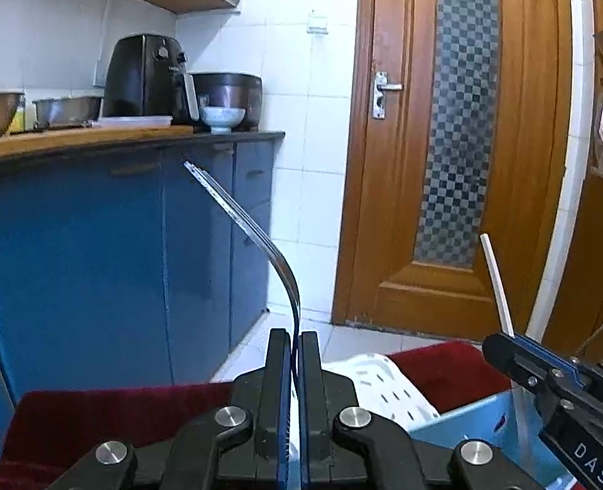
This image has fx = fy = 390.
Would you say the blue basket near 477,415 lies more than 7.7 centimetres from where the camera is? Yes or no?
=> yes
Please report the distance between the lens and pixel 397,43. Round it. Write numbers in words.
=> one hundred thirty centimetres
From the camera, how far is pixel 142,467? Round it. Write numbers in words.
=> seven centimetres
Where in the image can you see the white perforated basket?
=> 395,384
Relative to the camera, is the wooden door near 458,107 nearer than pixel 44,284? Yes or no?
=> no
